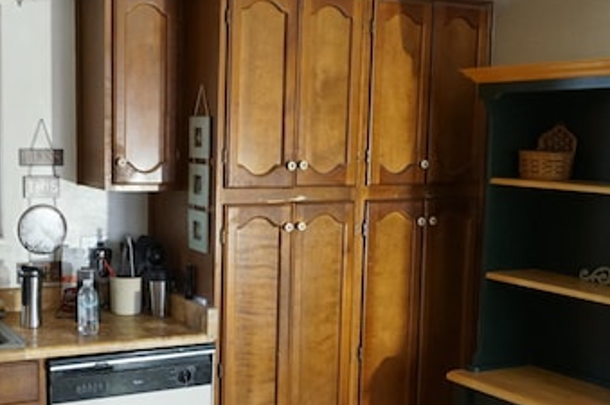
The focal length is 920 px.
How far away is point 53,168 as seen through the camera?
3.54 meters

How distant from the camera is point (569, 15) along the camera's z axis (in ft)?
11.6

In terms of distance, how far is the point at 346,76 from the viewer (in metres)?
3.51

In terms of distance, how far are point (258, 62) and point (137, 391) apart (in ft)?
4.07

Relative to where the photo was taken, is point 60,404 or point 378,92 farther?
point 378,92

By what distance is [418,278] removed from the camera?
3.74 meters

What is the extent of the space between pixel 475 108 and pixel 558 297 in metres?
0.85

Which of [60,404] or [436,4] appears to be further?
[436,4]

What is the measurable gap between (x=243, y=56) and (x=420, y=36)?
780mm

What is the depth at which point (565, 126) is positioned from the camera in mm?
3419

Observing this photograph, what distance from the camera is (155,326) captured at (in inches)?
131

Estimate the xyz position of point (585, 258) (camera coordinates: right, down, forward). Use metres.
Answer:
(1.01, 0.20, 3.39)

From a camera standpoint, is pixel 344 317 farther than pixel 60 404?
Yes

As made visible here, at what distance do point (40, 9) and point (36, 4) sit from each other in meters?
0.02

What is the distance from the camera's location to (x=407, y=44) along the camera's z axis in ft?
11.9

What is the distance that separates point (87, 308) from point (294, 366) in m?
0.82

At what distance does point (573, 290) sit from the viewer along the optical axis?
122 inches

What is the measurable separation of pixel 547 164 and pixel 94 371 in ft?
5.61

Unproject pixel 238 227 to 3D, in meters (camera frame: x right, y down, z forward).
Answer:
(-0.24, 0.09, 3.32)

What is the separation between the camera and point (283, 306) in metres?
3.44

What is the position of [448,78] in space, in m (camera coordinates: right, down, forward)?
(0.57, -0.50, 3.76)
